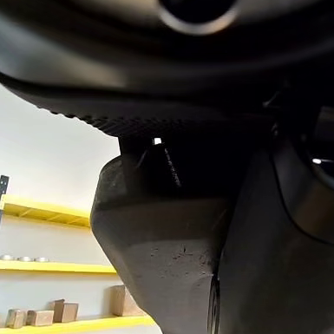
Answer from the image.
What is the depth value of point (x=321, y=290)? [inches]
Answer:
about 2.4 inches
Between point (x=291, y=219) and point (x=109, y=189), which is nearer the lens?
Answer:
point (x=291, y=219)
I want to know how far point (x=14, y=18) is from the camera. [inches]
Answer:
about 2.1 inches
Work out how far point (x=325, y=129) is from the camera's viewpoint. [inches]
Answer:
about 2.2 inches
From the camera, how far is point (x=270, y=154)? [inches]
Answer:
about 2.5 inches
